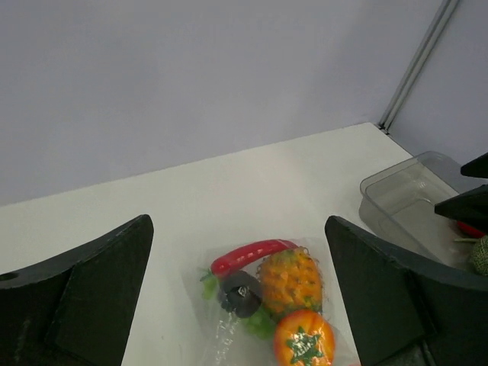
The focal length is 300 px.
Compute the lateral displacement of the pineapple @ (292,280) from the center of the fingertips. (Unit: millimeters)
right by 70
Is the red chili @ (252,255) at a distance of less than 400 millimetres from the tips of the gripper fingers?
Yep.
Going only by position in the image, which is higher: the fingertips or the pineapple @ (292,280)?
The fingertips.
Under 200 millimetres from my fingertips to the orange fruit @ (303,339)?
Nope.
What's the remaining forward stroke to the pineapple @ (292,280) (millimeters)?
94
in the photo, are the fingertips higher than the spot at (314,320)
Yep.
